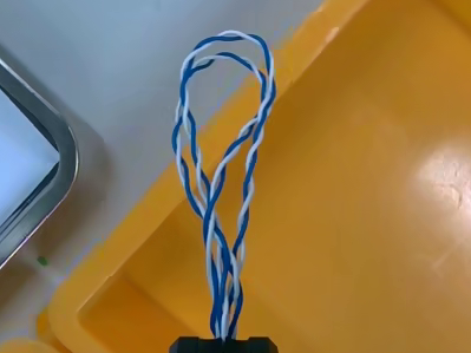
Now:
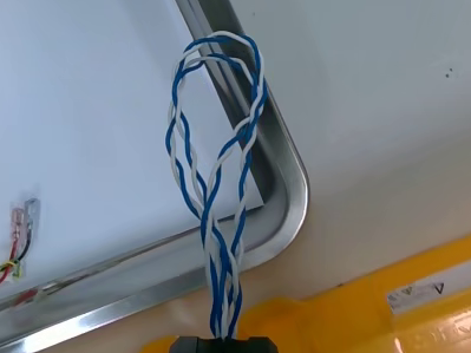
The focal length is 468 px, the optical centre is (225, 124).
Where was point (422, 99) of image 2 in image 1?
[149, 32]
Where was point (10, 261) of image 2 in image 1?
out of view
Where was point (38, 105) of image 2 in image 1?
out of view
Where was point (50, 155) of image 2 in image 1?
out of view
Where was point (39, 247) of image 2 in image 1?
out of view
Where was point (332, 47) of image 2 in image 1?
[67, 21]
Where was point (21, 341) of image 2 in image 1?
out of view
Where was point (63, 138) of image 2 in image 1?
out of view
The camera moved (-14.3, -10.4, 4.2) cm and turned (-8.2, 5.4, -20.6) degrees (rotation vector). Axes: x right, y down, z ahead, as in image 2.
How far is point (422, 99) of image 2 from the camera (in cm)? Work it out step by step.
Same point in image 1: (149, 32)
Lens distortion: small
Without the rotation = (149, 32) rotated by (8.2, -5.4, 20.6) degrees = (152, -72)
Disparity in x = 152 - 422 = -270 px
Pixels from centre = 152 - 225 = -73 px
Depth = (focal length * move right - pixels from centre * move ahead) / disparity = (468 * (-14.3) - (-73) * 4.2) / (-270) = (-6692.4 - (-306.6)) / (-270) = -6385.8 / (-270) = 23.7 cm
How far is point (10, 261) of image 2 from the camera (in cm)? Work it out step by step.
Same point in image 1: out of view, so can't triangulate
Estimated depth ~ 26.4 cm
